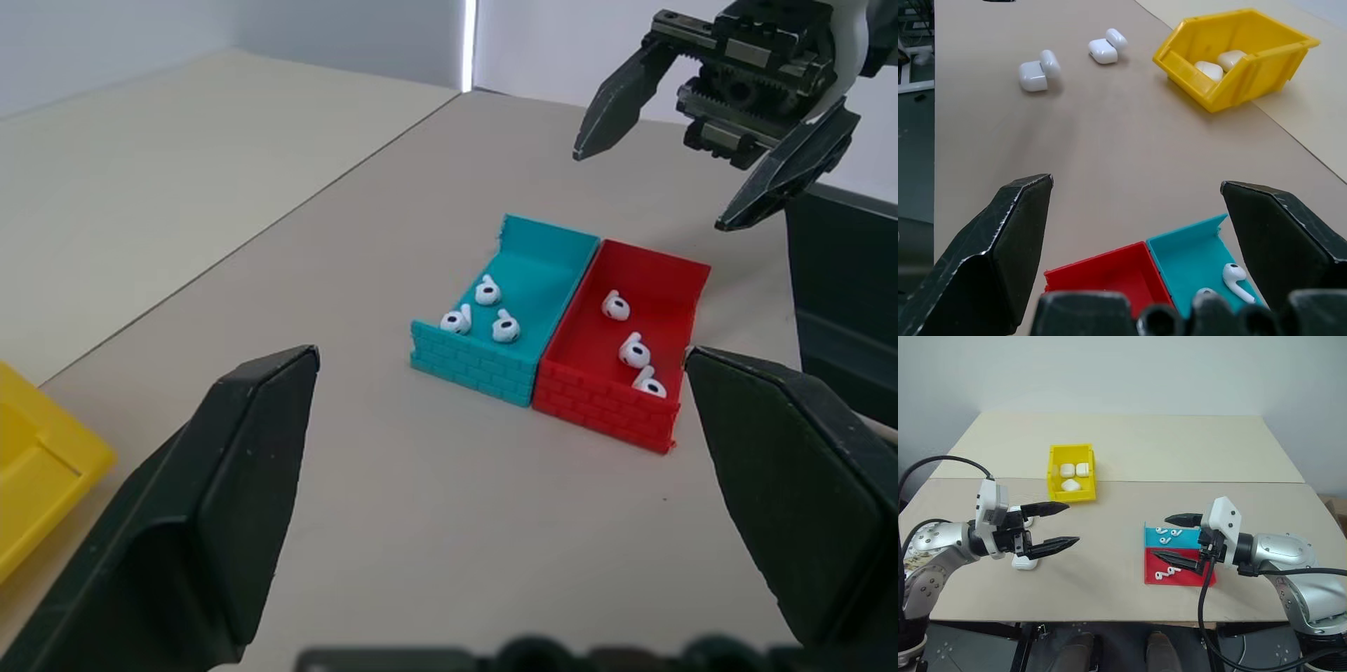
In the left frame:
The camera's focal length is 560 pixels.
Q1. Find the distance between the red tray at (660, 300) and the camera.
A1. 14.3 inches

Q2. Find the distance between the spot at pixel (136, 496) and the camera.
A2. 2.4 inches

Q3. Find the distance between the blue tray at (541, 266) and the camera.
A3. 15.2 inches

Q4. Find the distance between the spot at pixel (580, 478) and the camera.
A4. 10.1 inches

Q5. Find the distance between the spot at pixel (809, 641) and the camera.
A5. 2.7 inches

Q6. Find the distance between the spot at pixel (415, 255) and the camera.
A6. 15.7 inches

